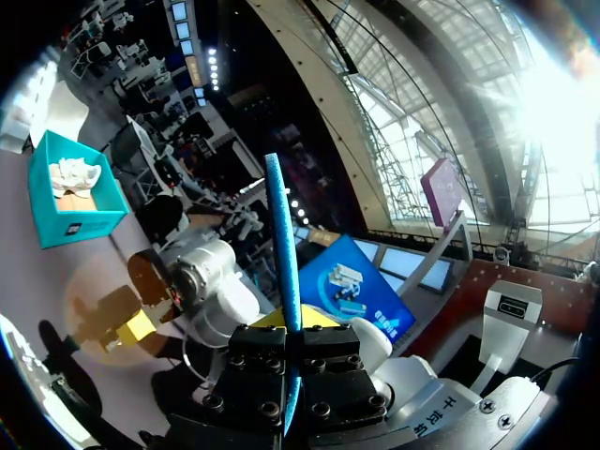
d(the spot at <408, 175>, the insole at <282, 244>)	5.34 metres
d(the spot at <171, 136>, the spot at <305, 239>)	4.81 metres
d(the spot at <379, 222>, the spot at <333, 68>)	4.60 metres
d(the spot at <194, 326>, the spot at <443, 305>)	2.67 metres
estimated depth of the insole at <282, 244>	0.08 metres
the spot at <194, 326> depth	0.37 metres
